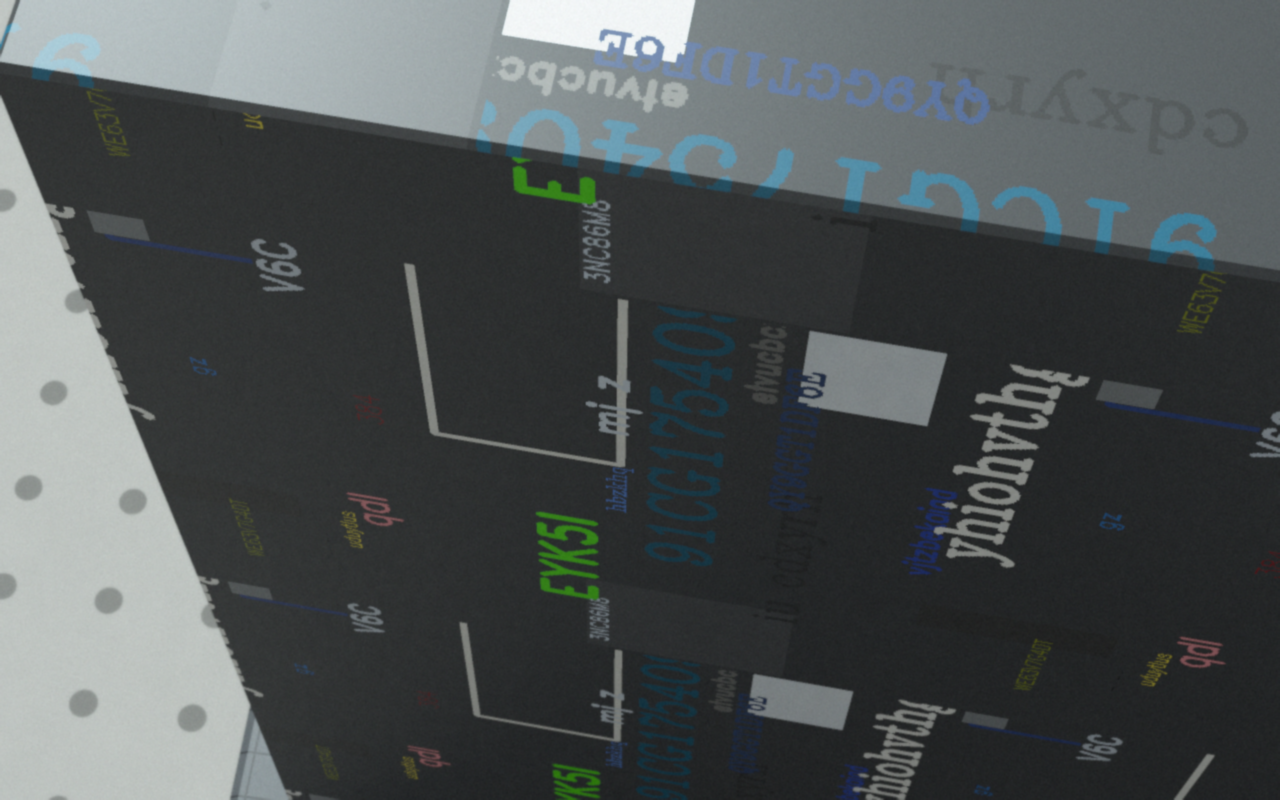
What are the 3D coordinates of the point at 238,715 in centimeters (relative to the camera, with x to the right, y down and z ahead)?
(-21.3, 16.7, 131.1)

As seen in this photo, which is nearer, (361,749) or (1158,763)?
(1158,763)

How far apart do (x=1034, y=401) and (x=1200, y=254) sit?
0.034 metres

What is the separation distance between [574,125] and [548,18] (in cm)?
1.2

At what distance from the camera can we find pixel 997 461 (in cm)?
26.9

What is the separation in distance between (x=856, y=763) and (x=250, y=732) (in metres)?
0.169

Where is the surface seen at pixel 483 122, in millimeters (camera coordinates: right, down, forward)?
(-15, -26, 230)

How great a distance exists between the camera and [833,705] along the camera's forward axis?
351mm

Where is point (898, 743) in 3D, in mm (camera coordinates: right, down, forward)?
(38, 50, 361)

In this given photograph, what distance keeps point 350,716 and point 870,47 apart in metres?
0.196

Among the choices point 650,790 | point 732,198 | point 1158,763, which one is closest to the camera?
point 732,198

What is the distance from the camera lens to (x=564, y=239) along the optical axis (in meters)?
0.242

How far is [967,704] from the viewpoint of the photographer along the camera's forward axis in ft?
1.117

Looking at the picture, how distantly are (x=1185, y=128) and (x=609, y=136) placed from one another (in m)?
0.054

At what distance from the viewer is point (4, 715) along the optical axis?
4.296 ft

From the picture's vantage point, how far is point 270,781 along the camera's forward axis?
494 mm

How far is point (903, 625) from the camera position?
0.318 metres

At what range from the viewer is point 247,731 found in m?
0.500

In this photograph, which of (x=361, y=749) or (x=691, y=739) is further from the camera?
(x=361, y=749)

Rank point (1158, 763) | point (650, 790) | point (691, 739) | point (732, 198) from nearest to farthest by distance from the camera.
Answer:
point (732, 198)
point (1158, 763)
point (691, 739)
point (650, 790)

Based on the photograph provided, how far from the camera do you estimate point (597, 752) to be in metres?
0.391

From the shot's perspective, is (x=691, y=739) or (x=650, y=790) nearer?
(x=691, y=739)

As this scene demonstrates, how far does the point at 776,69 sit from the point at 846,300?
25 millimetres
